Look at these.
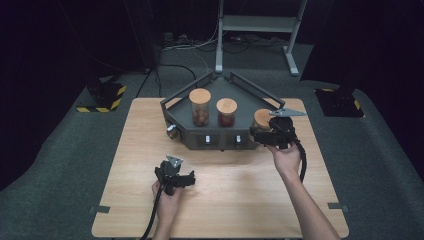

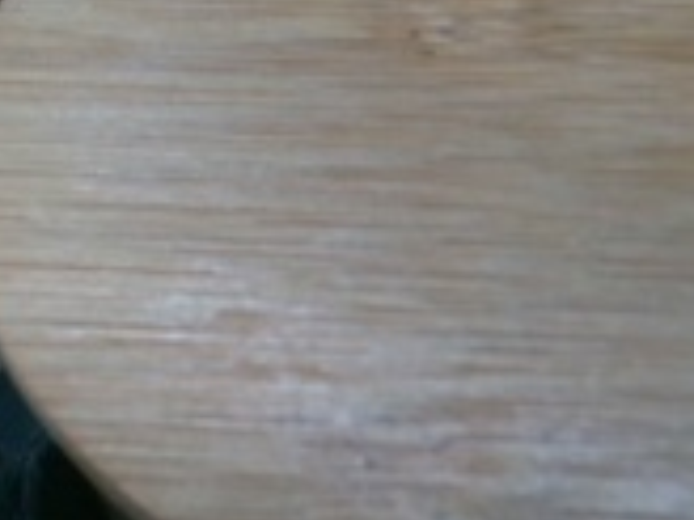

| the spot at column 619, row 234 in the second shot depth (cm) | 6.4 |
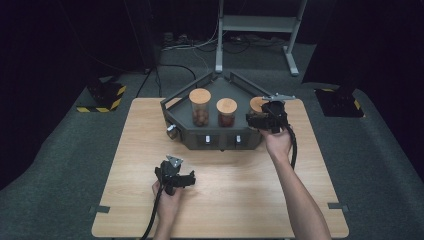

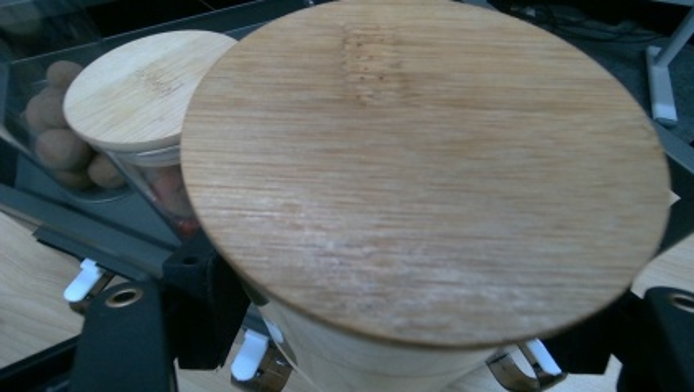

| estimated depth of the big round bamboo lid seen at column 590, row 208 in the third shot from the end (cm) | 6.5 |
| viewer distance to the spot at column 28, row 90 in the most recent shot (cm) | 15.0 |
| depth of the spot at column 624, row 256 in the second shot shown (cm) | 6.3 |
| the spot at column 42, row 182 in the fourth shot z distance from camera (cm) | 21.7 |
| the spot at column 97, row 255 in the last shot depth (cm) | 19.1 |
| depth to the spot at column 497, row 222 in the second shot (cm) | 6.5 |
